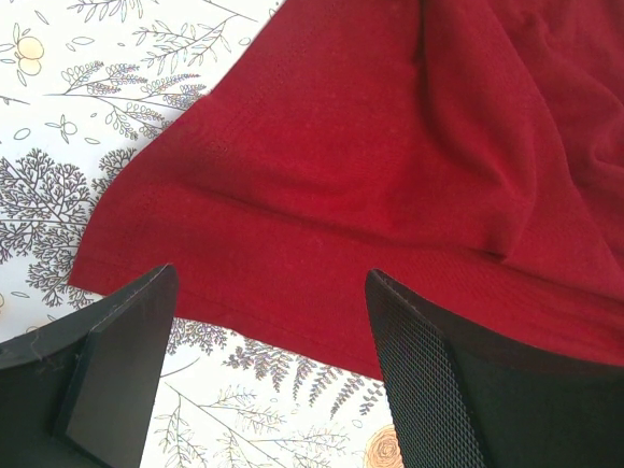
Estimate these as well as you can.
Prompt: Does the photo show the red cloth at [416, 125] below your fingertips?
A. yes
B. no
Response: B.

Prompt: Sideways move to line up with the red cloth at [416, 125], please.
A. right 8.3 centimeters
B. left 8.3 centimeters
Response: A.

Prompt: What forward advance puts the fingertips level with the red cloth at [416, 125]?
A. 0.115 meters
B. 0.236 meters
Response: A.

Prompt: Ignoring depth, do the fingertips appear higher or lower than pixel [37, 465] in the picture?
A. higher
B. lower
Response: A.

